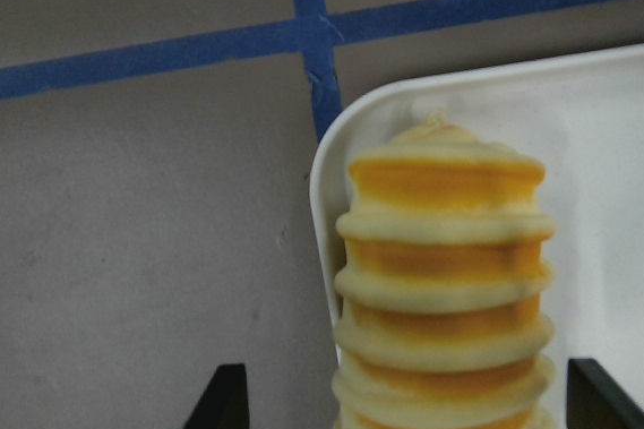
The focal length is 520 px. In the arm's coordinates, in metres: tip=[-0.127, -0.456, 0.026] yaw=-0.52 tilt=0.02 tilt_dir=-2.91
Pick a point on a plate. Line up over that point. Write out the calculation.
Plate: at (623, 123)
Spot straight below the gripper: (404, 376)
Error right in the image ≈ 0.073 m
Error up in the image ≈ 0.076 m
Image right, in the arm's axes = (cos(yaw), sin(yaw)) = (cos(-0.52), sin(-0.52)) = (0.868, -0.497)
Image up, in the arm's axes = (-sin(yaw), cos(yaw)) = (0.497, 0.868)
Move = error right × image right + error up × image up = 0.073 × (0.868, -0.497) + 0.076 × (0.497, 0.868) = (0.101, 0.030) m
Goal = tip + move = (-0.127, -0.456) + (0.101, 0.030) = (-0.026, -0.426) m
Distance to move = √(0.101² + 0.030²) = 0.105 m
Lined up before the move (within 0.02 m)? 0.105 ≥ 0.02, so no
